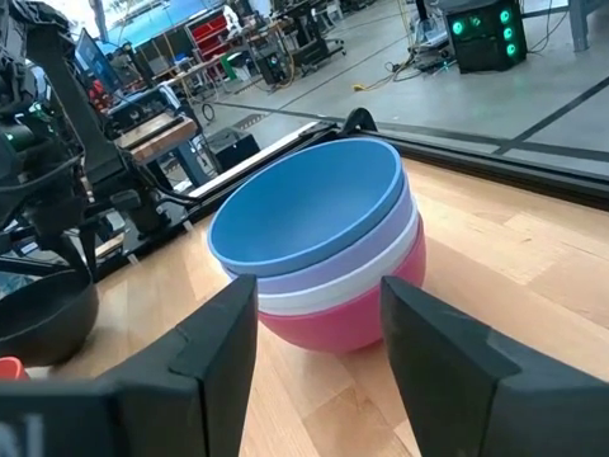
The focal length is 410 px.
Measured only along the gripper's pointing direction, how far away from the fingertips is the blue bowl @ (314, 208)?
That'd be 10.1 inches.

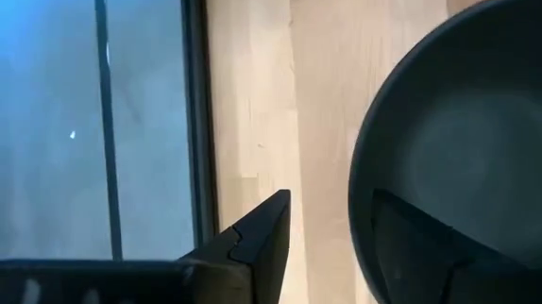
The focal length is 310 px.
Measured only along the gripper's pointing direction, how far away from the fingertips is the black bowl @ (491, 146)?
That'd be 2.9 inches.

